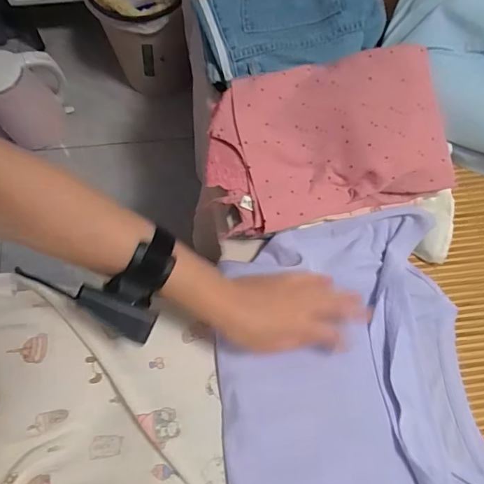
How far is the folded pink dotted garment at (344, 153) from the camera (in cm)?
50.2
